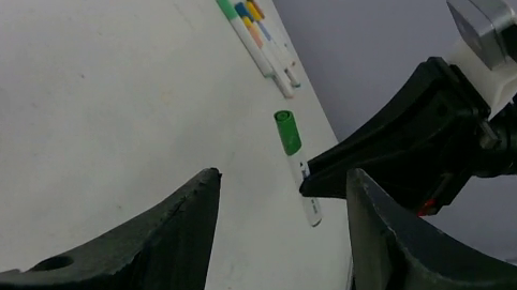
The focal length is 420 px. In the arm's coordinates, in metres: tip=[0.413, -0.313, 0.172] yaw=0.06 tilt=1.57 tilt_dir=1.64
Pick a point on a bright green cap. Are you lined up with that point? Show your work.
Bright green cap: at (226, 6)
Going straight down, the gripper lands at: (5, 260)
Gap right in the image ≈ 0.103 m
Gap up in the image ≈ 0.341 m
Image right, in the arm's axes = (cos(yaw), sin(yaw)) = (cos(0.06), sin(0.06)) = (0.998, 0.060)
Image up, in the arm's axes = (-sin(yaw), cos(yaw)) = (-0.060, 0.998)
Move = gap right × image right + gap up × image up = 0.103 × (0.998, 0.060) + 0.341 × (-0.060, 0.998) = (0.082, 0.346) m
Goal = tip + move = (0.413, -0.313) + (0.082, 0.346) = (0.495, 0.033) m
Distance to move = √(0.082² + 0.346²) = 0.356 m
Lined up (within 0.02 m)? 0.356 ≥ 0.02, so no
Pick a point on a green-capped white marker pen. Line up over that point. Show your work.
Green-capped white marker pen: at (284, 117)
Going straight down, the gripper lands at: (5, 260)
Gap right in the image ≈ 0.056 m
Gap up in the image ≈ 0.083 m
Image right, in the arm's axes = (cos(yaw), sin(yaw)) = (cos(0.06), sin(0.06)) = (0.998, 0.060)
Image up, in the arm's axes = (-sin(yaw), cos(yaw)) = (-0.060, 0.998)
Move = gap right × image right + gap up × image up = 0.056 × (0.998, 0.060) + 0.083 × (-0.060, 0.998) = (0.051, 0.086) m
Goal = tip + move = (0.413, -0.313) + (0.051, 0.086) = (0.464, -0.227) m
Distance to move = √(0.051² + 0.086²) = 0.100 m
Lined up before moving (within 0.02 m)? 0.100 ≥ 0.02, so no
